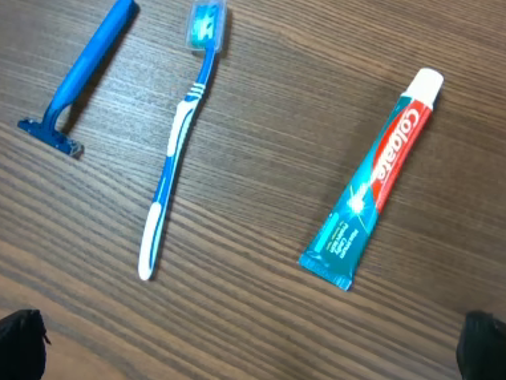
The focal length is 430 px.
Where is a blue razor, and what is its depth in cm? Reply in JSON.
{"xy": [39, 129], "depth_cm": 27.7}
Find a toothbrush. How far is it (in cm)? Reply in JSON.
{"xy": [205, 31], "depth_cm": 27.3}
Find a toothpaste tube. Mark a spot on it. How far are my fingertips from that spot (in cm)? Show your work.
Where the fingertips would meet: at (249, 331), depth ≈ 9.5 cm
Toothpaste tube: at (335, 250), depth ≈ 26.4 cm
Forward = object depth - fingertip depth = 26.4 - 9.5 = 16.9 cm
Right of the fingertips ≈ 5.0 cm
Down from the fingertips ≈ 1.0 cm
Distance = sqrt(forward^2 + right^2 + down^2) = sqrt(16.9^2 + 5.0^2 + 1.0^2) = 17.7 cm
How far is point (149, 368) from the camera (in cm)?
27.2
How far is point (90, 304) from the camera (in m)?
0.278
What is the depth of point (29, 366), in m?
0.089
